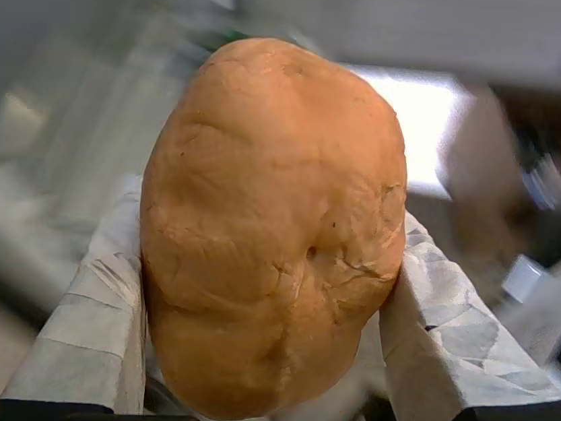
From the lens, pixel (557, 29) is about 676 mm away.
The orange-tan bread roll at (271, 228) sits 102 mm from the camera.
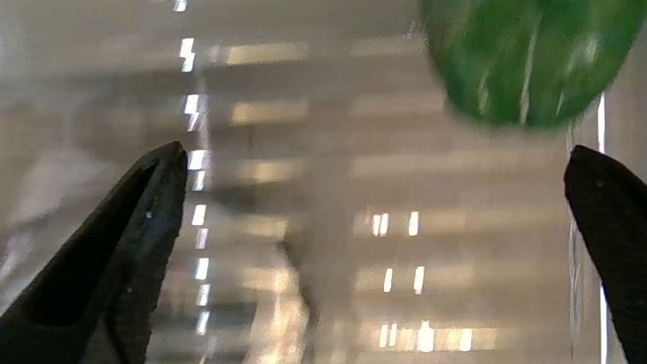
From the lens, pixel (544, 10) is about 153 mm away.
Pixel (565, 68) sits 156 mm from the camera.
